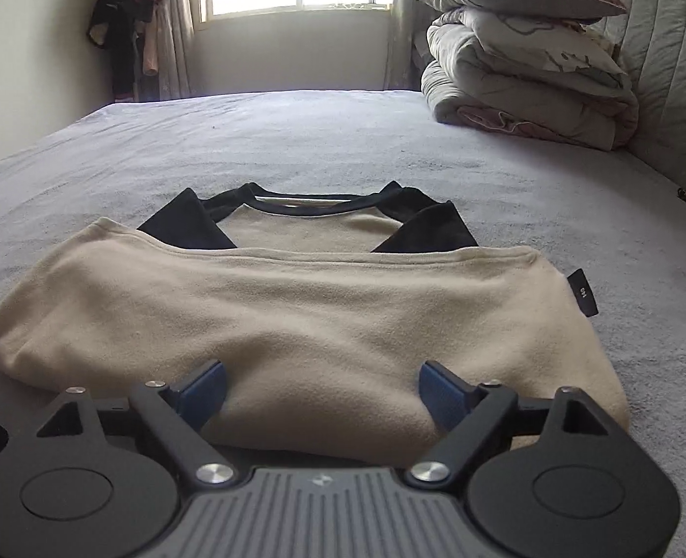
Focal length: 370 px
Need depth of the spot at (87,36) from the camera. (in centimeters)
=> It's 158 cm away.
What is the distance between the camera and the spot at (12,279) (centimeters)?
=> Maybe 25 cm.
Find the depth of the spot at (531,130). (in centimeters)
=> Close to 71 cm.
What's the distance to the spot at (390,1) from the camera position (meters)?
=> Depth: 2.00 m.
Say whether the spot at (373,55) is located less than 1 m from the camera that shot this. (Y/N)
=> N.
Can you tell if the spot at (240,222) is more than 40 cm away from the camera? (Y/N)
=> N.
